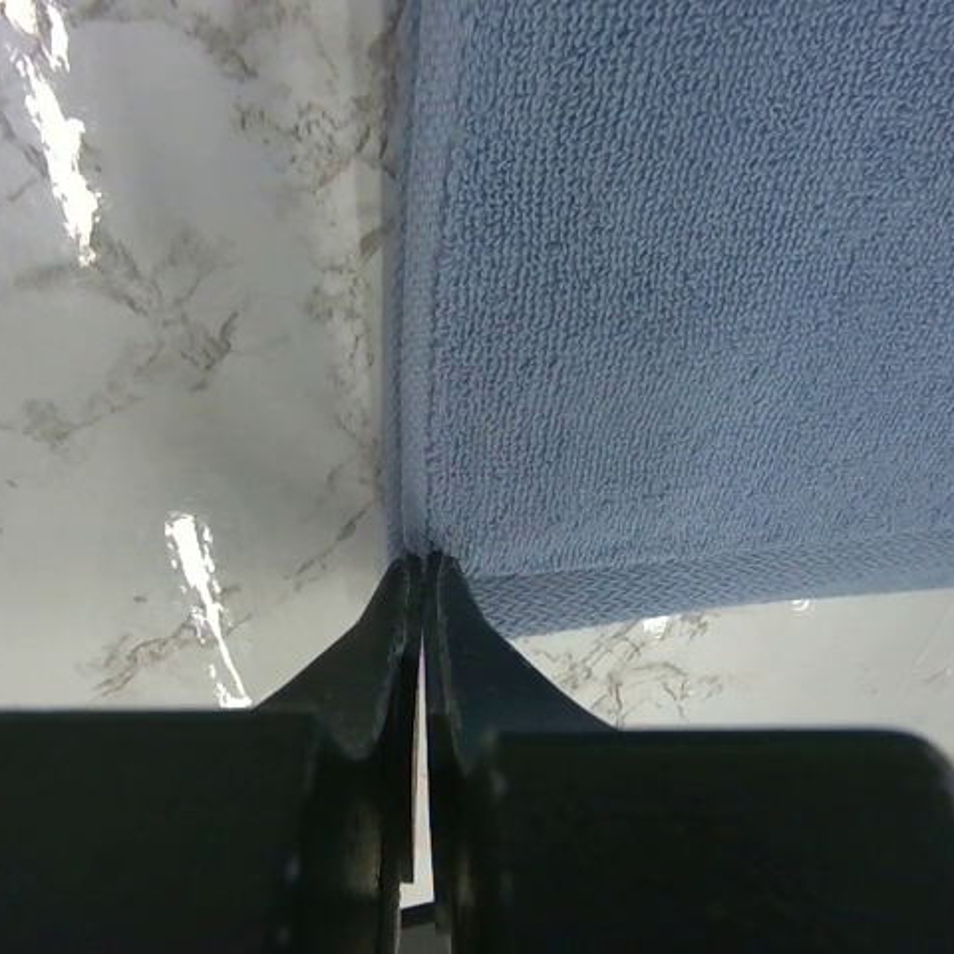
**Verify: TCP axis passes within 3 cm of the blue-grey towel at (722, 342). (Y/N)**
N

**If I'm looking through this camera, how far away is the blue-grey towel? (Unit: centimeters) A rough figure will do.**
around 14 cm

